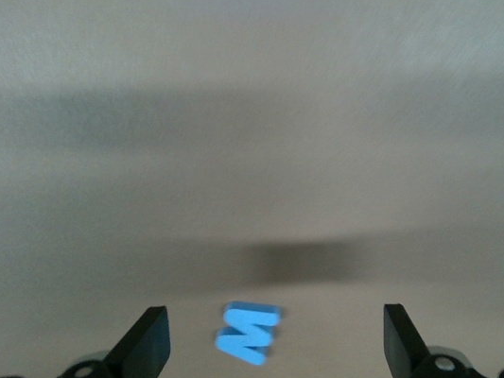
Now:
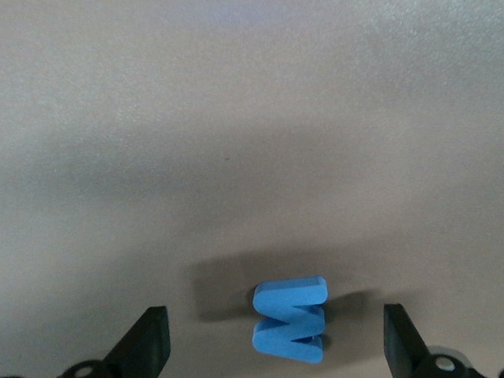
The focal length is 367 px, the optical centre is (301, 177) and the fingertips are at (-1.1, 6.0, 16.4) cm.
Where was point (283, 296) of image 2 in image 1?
[246, 316]
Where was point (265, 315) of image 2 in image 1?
[230, 325]
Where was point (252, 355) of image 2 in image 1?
[212, 350]
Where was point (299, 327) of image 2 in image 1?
[252, 338]
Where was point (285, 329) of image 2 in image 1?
[241, 337]
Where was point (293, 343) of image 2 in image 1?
[245, 348]
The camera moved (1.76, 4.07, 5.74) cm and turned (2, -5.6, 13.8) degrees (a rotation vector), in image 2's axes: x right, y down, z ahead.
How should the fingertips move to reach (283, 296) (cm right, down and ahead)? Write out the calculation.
In image 1: (246, 316)
Lens distortion: small
With the camera's turn undone = (246, 316) rotated by (-2, 5.6, -13.8) degrees = (318, 335)
Parallax in y = 335 - 296 = 39 px
Pixels from centre = 335 - 177 = 158 px
Depth = (focal length * move down - pixels from centre * move ahead) / parallax = (367 * 4.07 - 158 * 5.74) / 39 = (1493.69 - 906.92) / 39 = 586.77 / 39 = 15.0 cm
Right of the camera = (x - centre x) * depth / focal length = (283 - 301) * 15.0 / 367 = -0.7 cm
Down from the camera = (y - centre y) * depth / focal length = (296 - 177) * 15.0 / 367 = 4.9 cm
From the fingertips = (right, down, depth) - fingertips = (-0.7, 4.9, 15.0) - (-1.1, 6.0, 16.4) = (0.4, -1.1, -1.4) cm
Is that point where the fingertips would close? maybe
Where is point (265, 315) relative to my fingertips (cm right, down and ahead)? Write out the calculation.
In image 1: (230, 325)
Lens distortion: small
With the camera's turn undone = (230, 325) rotated by (-2, 5.6, -13.8) degrees = (304, 347)
Parallax in x = 304 - 265 = 39 px
Pixels from centre = 304 - 301 = 3 px
Depth = (focal length * move right - pixels from centre * move ahead) / parallax = (367 * 1.76 - 3 * 5.74) / 39 = (645.92 - 17.22) / 39 = 628.7 / 39 = 16.1 cm
Right of the camera = (x - centre x) * depth / focal length = (265 - 301) * 16.1 / 367 = -1.6 cm
Down from the camera = (y - centre y) * depth / focal length = (315 - 177) * 16.1 / 367 = 6.1 cm
From the fingertips = (right, down, depth) - fingertips = (-1.6, 6.1, 16.1) - (-1.1, 6.0, 16.4) = (-0.5, 0.1, -0.3) cm
Is that point where the fingertips would close? yes
